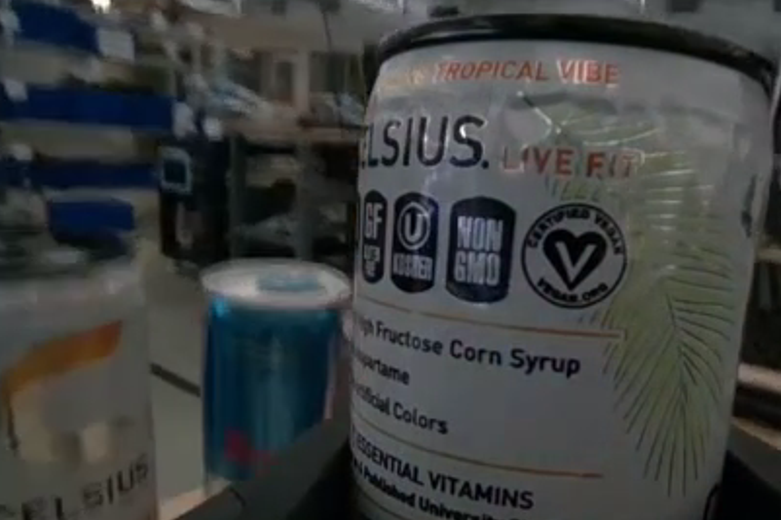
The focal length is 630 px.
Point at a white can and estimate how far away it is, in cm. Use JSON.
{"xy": [565, 148], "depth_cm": 6.6}
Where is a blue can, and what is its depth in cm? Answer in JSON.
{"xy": [267, 332], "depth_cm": 20.2}
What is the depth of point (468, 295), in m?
0.071
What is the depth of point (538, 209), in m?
0.068
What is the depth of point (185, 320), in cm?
319.1
